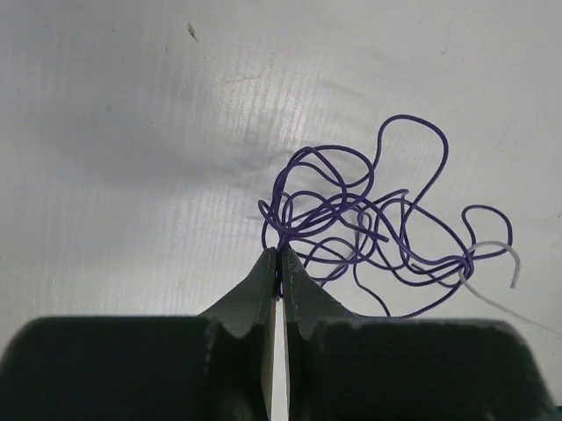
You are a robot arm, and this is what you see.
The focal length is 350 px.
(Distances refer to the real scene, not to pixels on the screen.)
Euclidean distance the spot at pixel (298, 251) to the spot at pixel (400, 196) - 74mm.
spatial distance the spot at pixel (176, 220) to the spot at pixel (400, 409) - 170mm.
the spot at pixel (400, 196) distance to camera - 220mm.
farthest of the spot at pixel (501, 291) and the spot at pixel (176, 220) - The spot at pixel (501, 291).
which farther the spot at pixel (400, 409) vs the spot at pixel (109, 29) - The spot at pixel (109, 29).
